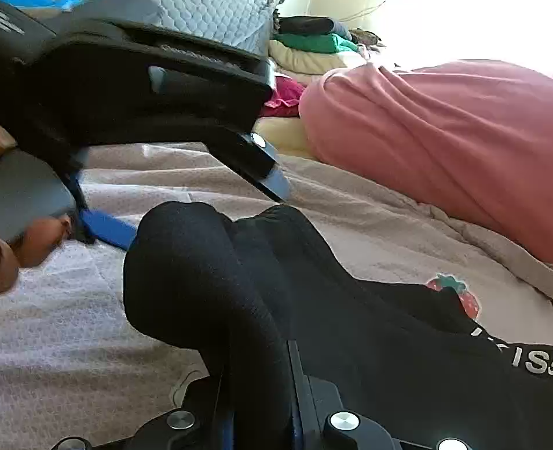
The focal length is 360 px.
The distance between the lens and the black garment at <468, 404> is 6.8 inches.
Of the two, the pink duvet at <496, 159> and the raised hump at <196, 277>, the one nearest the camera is the raised hump.
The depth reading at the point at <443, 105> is 16.1 inches.
